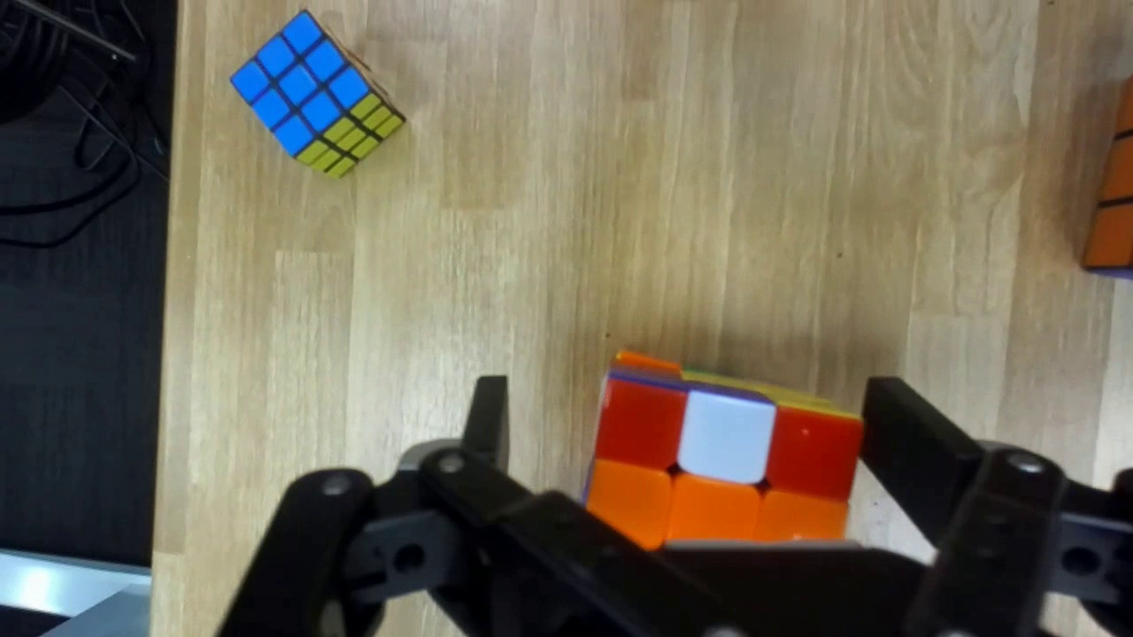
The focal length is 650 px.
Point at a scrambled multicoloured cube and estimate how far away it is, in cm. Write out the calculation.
Pixel: (312, 94)
Opposite edges: (275, 135), (359, 61)
Span in pixels = √((359 - 275)² + (135 - 61)²) = 112 px
Physical span ≈ 2.9 cm
Depth = focal length · physical span / span in pixels = 650 · 2.9 / 112 = 16.8 cm
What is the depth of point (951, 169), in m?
0.18
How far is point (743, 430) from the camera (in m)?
0.13
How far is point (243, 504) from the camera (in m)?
0.20
